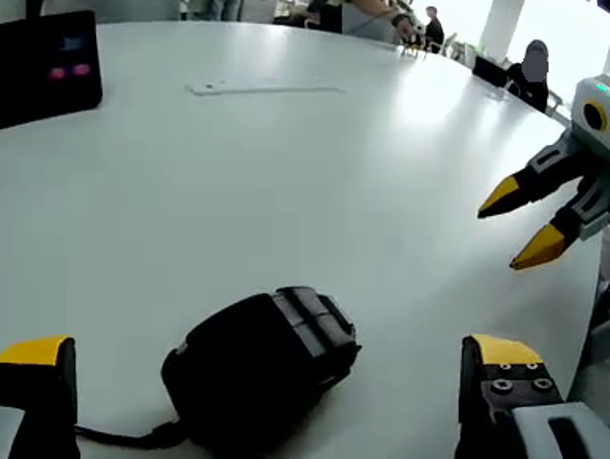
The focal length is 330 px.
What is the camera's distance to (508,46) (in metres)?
3.882

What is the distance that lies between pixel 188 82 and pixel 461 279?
479mm

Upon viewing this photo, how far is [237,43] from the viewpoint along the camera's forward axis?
2.453ft

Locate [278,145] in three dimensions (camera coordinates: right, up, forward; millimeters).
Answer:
(-32, 100, 392)

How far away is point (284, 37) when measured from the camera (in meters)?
0.943

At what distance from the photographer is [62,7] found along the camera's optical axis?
633 millimetres

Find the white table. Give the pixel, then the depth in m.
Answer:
(178,197), 0.281 m

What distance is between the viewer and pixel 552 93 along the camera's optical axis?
1.970m

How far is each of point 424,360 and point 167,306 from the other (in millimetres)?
184

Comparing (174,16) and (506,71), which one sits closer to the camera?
(174,16)

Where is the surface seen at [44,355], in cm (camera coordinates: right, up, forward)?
(-8.2, -4.4, 7.8)

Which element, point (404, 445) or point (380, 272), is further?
point (380, 272)

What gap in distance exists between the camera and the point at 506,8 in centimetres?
362.3

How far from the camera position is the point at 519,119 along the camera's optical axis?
1017 millimetres

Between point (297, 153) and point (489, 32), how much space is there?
5540 mm

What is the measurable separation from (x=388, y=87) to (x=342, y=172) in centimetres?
48.4

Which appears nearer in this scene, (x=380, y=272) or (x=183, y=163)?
(x=380, y=272)

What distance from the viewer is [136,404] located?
0.151 meters
